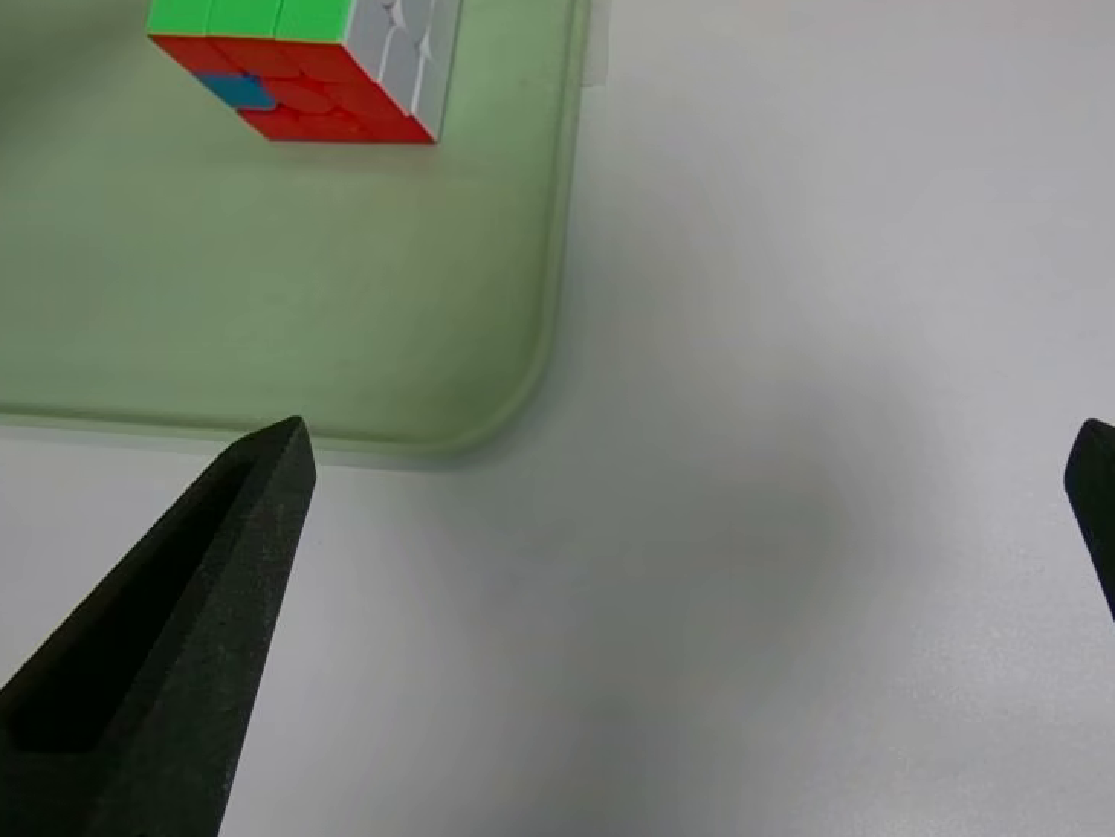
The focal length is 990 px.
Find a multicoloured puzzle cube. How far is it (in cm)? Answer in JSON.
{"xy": [304, 22], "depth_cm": 23.0}
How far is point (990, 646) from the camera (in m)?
0.24
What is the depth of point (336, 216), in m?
0.29
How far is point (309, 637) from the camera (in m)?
0.27
